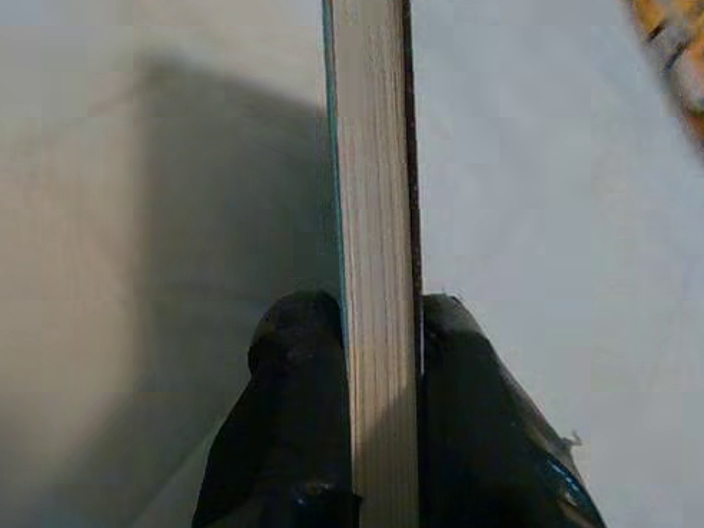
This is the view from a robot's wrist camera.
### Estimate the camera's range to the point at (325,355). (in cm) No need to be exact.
Approximately 8 cm.

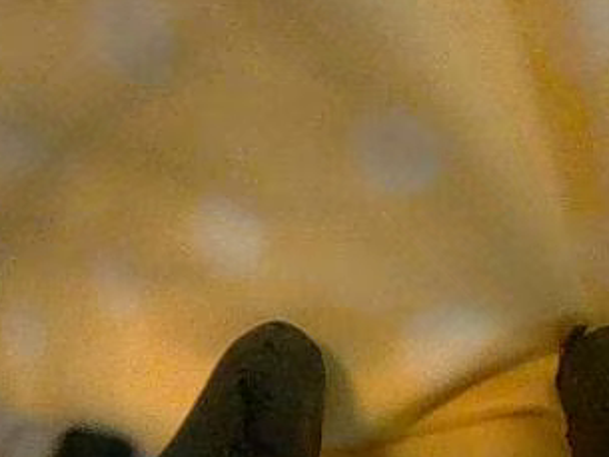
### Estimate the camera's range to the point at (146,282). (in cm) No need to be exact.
Approximately 12 cm.

